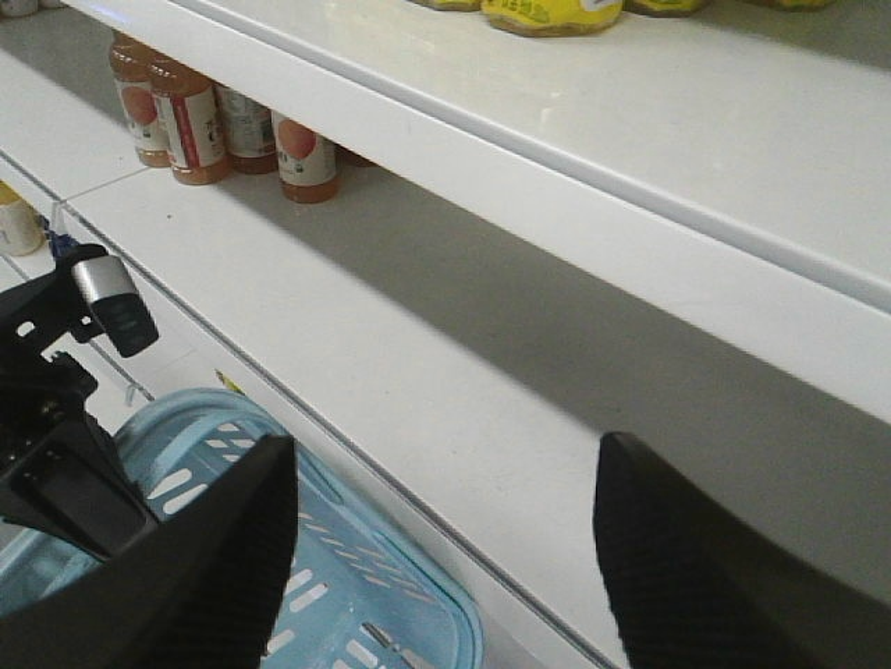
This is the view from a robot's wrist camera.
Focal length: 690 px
My fingers vs the light blue basket: how far apart, left to right (inches)? Just the number. Count right as positive.
-2.1
How far forward is the light blue basket, measured from the fingertips along where the gripper points (inches)? Just the number.
11.8
